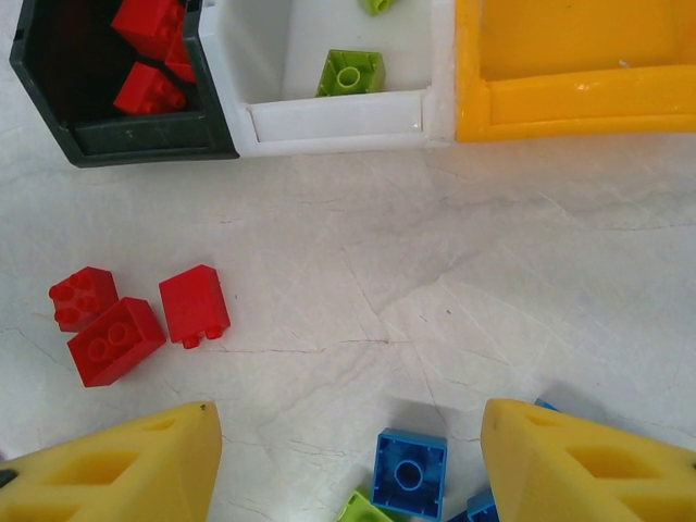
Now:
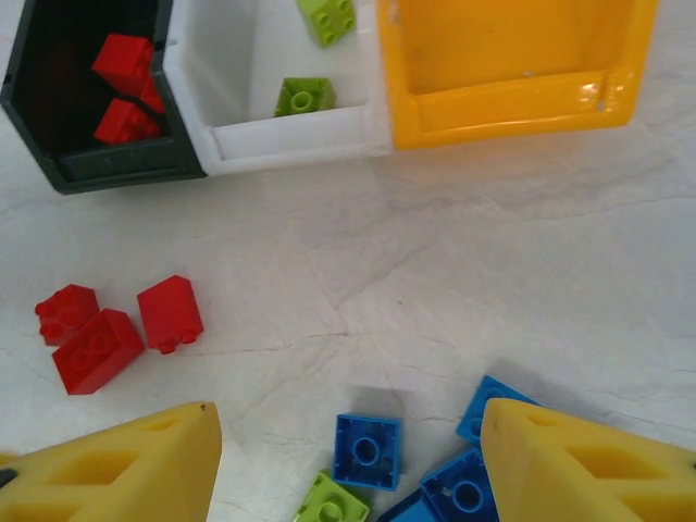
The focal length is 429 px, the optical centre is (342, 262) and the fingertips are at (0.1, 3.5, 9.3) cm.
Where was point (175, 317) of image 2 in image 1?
[200, 309]
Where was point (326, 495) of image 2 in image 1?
[359, 513]
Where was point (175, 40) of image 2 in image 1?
[213, 2]
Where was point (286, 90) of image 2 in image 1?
[331, 64]
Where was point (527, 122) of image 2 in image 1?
[613, 120]
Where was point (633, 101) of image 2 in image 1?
out of view
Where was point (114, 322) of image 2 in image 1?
[134, 312]
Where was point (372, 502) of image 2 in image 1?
out of view
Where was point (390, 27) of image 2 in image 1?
[469, 0]
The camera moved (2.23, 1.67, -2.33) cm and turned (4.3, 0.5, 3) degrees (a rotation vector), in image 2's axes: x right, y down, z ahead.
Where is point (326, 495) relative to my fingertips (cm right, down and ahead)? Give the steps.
Match in image 1: (359, 513)
Lens distortion: small
With the camera's turn undone = (359, 513) rotated by (-4.3, -0.5, -3) degrees = (371, 557)
Shift in y = 557 - 495 = 62 px
Pixels from centre = 557 - 262 = 295 px
Depth = (focal length * move down - pixels from centre * move ahead) / shift = (429 * 1.67 - 295 * (-2.33)) / 62 = (716.43 - (-687.35)) / 62 = 1403.78 / 62 = 22.6 cm
Right of the camera = (x - centre x) * depth / focal length = (326 - 342) * 22.6 / 429 = -0.8 cm
Down from the camera = (y - centre y) * depth / focal length = (495 - 262) * 22.6 / 429 = 12.3 cm
From the fingertips = (right, down, depth) - fingertips = (-0.8, 12.3, 22.6) - (0.1, 3.5, 9.3) = (-0.9, 8.8, 13.3) cm
Would the fingertips close on that exact spot? no
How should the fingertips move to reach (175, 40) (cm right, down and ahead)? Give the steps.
Match in image 1: (213, 2)
Lens distortion: small
With the camera's turn undone = (213, 2) rotated by (-4.3, -0.5, -3) degrees = (202, 50)
Shift in x = 202 - 175 = 27 px
Pixels from centre = 202 - 342 = -140 px
Depth = (focal length * move right - pixels from centre * move ahead) / shift = (429 * 2.23 - (-140) * (-2.33)) / 27 = (956.67 - 326.2) / 27 = 630.47 / 27 = 23.4 cm
Right of the camera ≈ -9.2 cm
Down from the camera ≈ -12.3 cm
From the fingertips = (right, down, depth) - fingertips = (-9.2, -12.3, 23.4) - (0.1, 3.5, 9.3) = (-9.3, -15.8, 14.1) cm
Would the fingertips close on that exact spot? no
